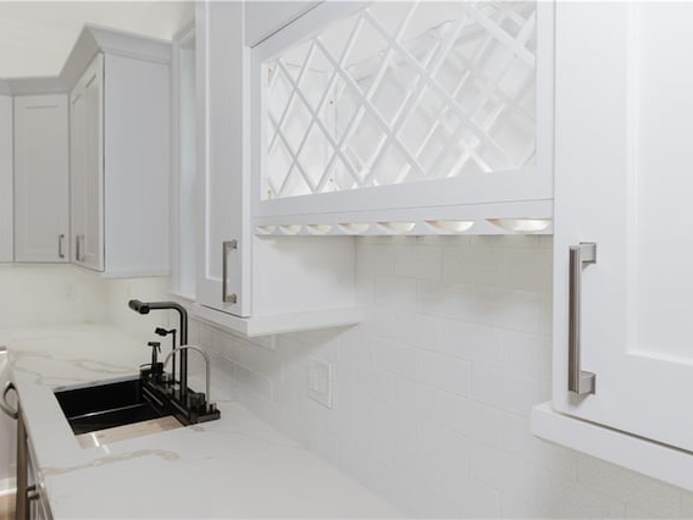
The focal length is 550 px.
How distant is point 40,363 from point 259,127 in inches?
74.5

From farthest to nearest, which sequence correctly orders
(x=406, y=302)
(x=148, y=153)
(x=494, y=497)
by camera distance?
(x=148, y=153) → (x=406, y=302) → (x=494, y=497)

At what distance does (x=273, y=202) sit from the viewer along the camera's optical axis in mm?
1216

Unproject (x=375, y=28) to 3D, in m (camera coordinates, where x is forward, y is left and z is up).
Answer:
(0.89, -0.05, 0.38)

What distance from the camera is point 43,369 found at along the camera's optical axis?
2.38m

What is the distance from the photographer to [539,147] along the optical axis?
0.63m

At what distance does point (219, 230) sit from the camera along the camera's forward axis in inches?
58.0

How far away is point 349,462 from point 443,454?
36 centimetres

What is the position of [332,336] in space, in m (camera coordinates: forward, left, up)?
(1.52, 0.04, -0.21)

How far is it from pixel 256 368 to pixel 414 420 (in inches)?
31.5

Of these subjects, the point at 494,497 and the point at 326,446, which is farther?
the point at 326,446

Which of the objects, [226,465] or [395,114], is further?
[226,465]

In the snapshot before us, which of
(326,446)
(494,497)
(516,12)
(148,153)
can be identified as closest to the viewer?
(516,12)

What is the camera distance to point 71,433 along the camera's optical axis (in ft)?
5.31

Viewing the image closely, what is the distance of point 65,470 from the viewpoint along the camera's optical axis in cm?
138

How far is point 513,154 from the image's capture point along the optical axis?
831 mm

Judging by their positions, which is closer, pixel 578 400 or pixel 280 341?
pixel 578 400

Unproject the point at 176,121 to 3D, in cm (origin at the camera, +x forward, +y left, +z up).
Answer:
(230, 72, 58)

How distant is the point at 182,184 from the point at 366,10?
1.57m

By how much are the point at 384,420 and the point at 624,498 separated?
59cm

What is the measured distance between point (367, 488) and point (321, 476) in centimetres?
13

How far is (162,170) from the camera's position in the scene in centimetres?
235

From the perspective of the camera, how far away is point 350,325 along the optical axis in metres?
1.45
